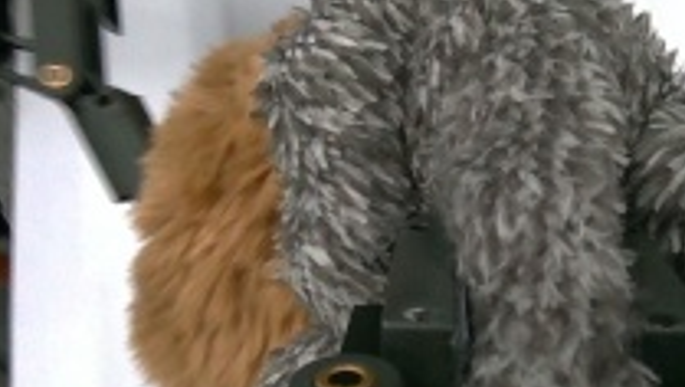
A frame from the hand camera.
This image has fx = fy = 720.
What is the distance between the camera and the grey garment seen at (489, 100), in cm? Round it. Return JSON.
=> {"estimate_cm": 9}
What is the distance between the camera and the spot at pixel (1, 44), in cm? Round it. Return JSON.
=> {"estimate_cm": 17}
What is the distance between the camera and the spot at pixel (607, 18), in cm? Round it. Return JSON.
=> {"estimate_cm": 11}
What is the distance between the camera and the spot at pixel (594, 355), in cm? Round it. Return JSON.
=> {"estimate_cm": 7}
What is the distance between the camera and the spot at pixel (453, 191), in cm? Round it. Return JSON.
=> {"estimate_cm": 9}
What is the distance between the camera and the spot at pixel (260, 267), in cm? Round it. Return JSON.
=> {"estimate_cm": 14}
